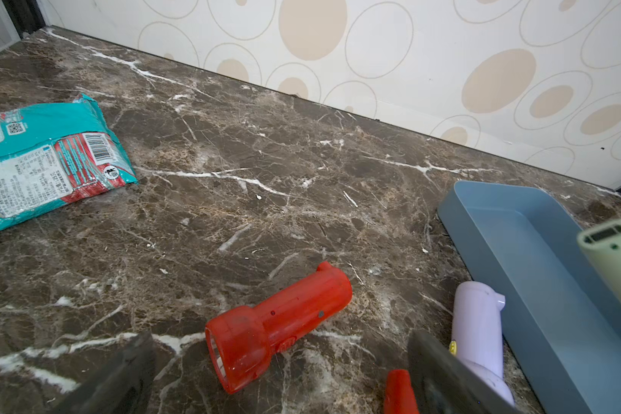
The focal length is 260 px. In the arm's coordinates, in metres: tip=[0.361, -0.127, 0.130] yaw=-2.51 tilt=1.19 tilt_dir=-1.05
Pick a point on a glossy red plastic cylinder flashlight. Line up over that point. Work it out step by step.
Glossy red plastic cylinder flashlight: at (247, 333)
Going straight down, the gripper lands at: (245, 382)
Gap right in the image ≈ -0.002 m
Gap up in the image ≈ 0.024 m
Image right, in the arm's axes = (cos(yaw), sin(yaw)) = (cos(-2.51), sin(-2.51)) = (-0.807, -0.590)
Image up, in the arm's axes = (-sin(yaw), cos(yaw)) = (0.590, -0.807)
Move = gap right · image right + gap up · image up = -0.002 · (-0.807, -0.590) + 0.024 · (0.590, -0.807) = (0.016, -0.018) m
Goal = tip + move = (0.361, -0.127) + (0.016, -0.018) = (0.377, -0.145) m
Length of the move = √(0.016² + (-0.018)²) = 0.024 m
Lined up before the move (within 0.02 m)? 0.024 ≥ 0.02, so no
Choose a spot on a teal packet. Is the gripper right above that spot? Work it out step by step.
Teal packet: at (9, 165)
Going straight down, the gripper lands at: (245, 382)
Gap right in the image ≈ -0.211 m
Gap up in the image ≈ 0.138 m
Image right, in the arm's axes = (cos(yaw), sin(yaw)) = (cos(-2.51), sin(-2.51)) = (-0.807, -0.590)
Image up, in the arm's axes = (-sin(yaw), cos(yaw)) = (0.590, -0.807)
Move = gap right · image right + gap up · image up = -0.211 · (-0.807, -0.590) + 0.138 · (0.590, -0.807) = (0.252, 0.013) m
Goal = tip + move = (0.361, -0.127) + (0.252, 0.013) = (0.613, -0.114) m
Length of the move = √(0.252² + 0.013²) = 0.252 m
Lined up (within 0.02 m)? 0.252 ≥ 0.02, so no
